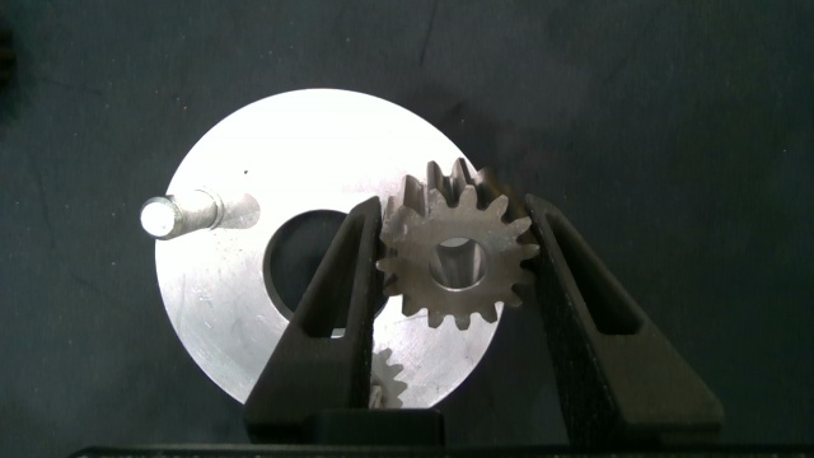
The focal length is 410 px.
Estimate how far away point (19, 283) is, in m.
0.177
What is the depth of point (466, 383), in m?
0.174
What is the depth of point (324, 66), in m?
0.153
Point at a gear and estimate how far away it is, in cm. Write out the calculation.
Pixel: (439, 218)
Edge pixels: (382, 233), (532, 256)
Apparent size = sqrt((532 - 382)**2 + (256 - 233)**2) = 152 px
Physical size ~ 3.7 cm
Distance from the camera = focal length * physical size / apparent size = 410 * 3.7 / 152 = 10.0 cm
